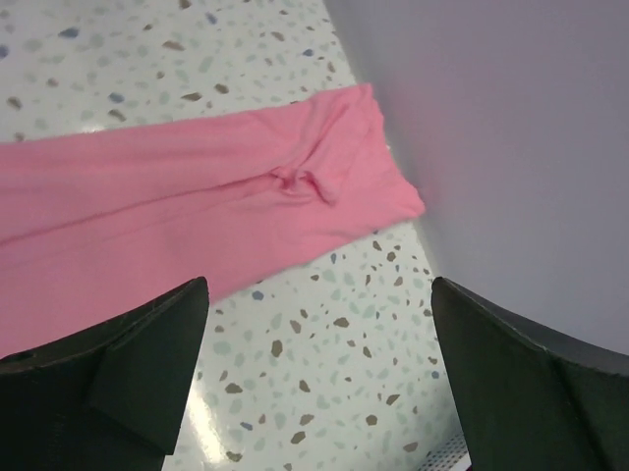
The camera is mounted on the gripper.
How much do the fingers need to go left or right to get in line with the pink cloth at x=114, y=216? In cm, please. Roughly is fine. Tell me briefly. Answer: Estimate: 23cm left.
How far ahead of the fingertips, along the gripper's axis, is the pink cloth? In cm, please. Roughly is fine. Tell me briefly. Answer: Looks like 22cm.
